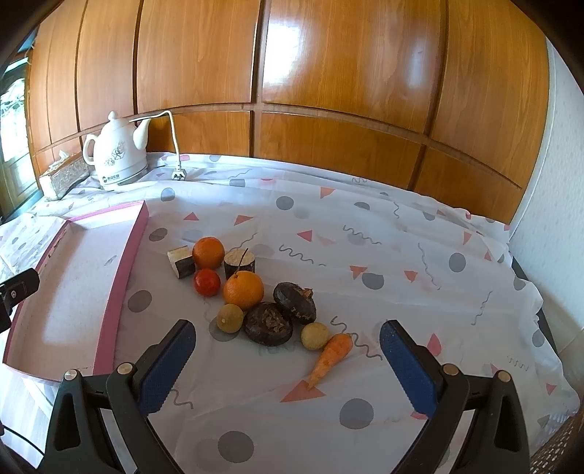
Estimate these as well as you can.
Input: What distance is point (390, 384) from the camera at in mm? Roughly is fine.
Output: 165 mm
Input: What distance is point (126, 168) from the camera at in mm? Roughly is fine.
Output: 406 mm
Input: What distance is point (283, 436) from the camera at in mm? Roughly is fine.
Output: 128 mm
